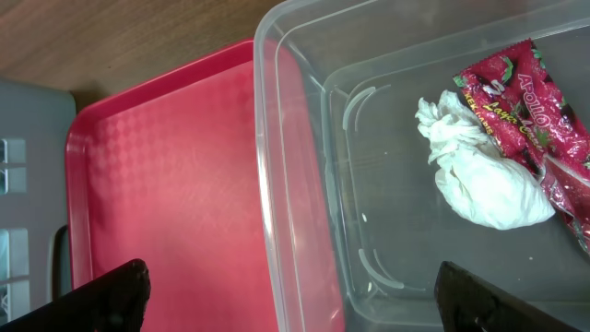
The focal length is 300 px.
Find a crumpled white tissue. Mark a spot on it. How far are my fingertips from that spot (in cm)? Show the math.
Where the fingertips would meet: at (291, 275), depth: about 9.5 cm
Crumpled white tissue: at (484, 180), depth: about 15.9 cm
Ahead = object depth - fingertip depth = 15.9 - 9.5 = 6.4 cm
Right of the fingertips: about 10.3 cm
Down from the fingertips: about -2.7 cm
Total distance = sqrt(ahead^2 + right^2 + down^2) = sqrt(6.4^2 + 10.3^2 + (-2.7)^2) = 12.4 cm
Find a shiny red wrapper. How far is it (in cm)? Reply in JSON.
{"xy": [534, 120], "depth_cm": 17.4}
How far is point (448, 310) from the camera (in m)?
0.09
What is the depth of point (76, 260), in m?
0.32
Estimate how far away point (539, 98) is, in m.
0.17
